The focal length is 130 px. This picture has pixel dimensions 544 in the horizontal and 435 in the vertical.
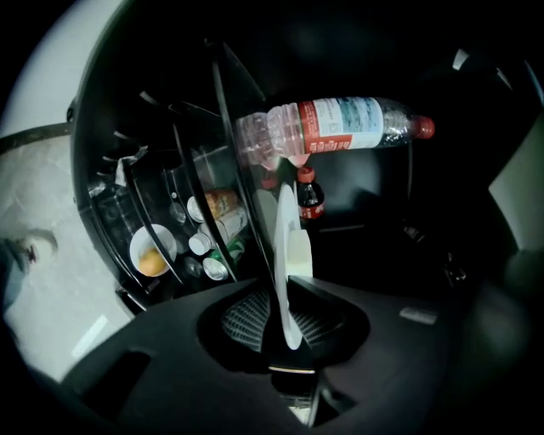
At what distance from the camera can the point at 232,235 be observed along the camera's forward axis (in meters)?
0.305

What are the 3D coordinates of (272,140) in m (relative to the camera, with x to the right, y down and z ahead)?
(-0.002, -0.087, 0.133)

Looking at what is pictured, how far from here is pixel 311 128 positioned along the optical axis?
0.375 feet

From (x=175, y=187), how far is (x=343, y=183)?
523mm

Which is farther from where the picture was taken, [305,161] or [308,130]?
[305,161]

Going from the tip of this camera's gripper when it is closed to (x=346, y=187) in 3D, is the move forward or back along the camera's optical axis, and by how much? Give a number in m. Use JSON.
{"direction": "forward", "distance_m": 0.180}

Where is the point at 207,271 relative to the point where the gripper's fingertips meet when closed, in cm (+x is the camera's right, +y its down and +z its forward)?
(-15.8, 7.0, 14.8)

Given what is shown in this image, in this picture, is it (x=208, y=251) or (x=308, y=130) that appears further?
(x=208, y=251)

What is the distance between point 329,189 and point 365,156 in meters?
0.121

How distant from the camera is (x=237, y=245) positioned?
31.0 cm

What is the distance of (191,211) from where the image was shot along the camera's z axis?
24.1 cm

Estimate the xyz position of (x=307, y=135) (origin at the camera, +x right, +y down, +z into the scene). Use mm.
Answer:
(35, -86, 120)

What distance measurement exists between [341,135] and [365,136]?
2.8cm

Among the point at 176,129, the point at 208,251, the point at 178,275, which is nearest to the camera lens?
the point at 176,129

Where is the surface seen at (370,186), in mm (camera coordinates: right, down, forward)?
(242, -77, 276)

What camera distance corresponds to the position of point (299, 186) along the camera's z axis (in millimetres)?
233

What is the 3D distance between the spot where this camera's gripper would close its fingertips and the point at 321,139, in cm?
14.4

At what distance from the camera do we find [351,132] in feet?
0.357

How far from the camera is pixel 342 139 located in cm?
11.7

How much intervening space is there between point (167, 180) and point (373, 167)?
2.062ft

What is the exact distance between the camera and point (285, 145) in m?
0.134

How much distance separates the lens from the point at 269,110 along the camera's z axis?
124mm

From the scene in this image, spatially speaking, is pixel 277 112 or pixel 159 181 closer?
pixel 277 112

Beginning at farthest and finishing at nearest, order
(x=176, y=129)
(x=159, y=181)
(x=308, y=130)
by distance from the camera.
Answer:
(x=159, y=181) > (x=308, y=130) > (x=176, y=129)

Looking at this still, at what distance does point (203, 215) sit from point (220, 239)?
34 mm

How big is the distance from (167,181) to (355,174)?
0.582 metres

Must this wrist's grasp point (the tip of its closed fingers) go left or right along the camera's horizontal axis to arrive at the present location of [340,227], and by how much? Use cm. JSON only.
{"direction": "right", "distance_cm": 17.3}
